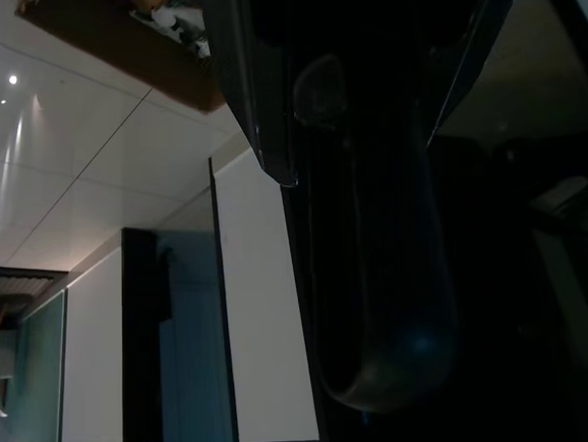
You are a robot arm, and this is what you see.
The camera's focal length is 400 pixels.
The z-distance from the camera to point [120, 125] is 104.2 cm.
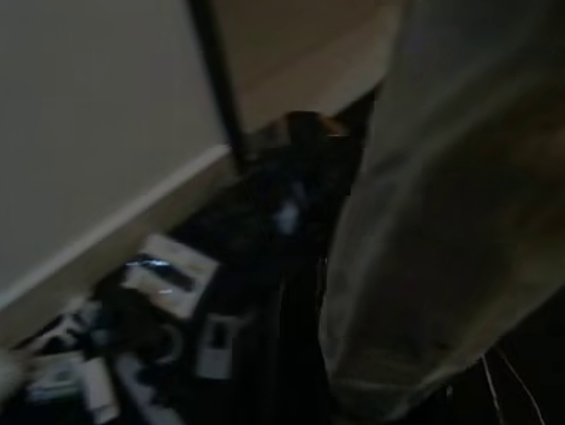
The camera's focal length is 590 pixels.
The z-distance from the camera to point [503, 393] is 7.1 cm.
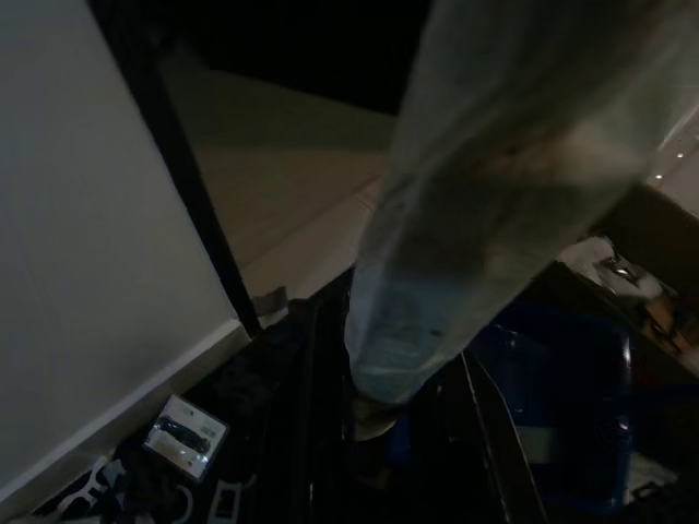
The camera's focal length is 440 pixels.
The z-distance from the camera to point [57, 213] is 37.3 cm.
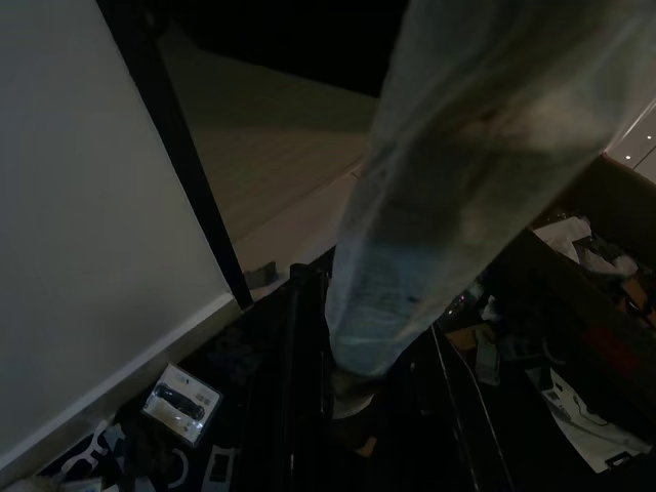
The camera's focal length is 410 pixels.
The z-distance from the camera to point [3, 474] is 53.4 cm.
